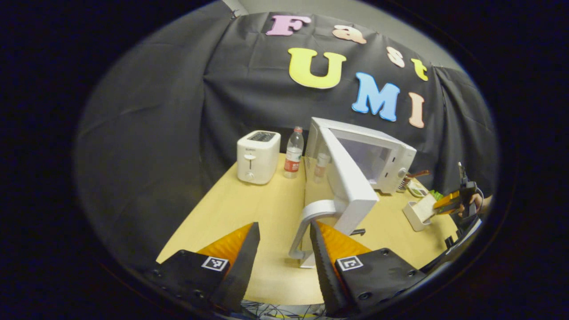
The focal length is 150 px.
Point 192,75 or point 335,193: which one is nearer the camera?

point 335,193

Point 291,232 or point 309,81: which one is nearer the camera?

point 291,232

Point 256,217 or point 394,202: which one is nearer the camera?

point 256,217

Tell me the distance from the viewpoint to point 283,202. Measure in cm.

44.6

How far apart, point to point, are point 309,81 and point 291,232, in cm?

80.5

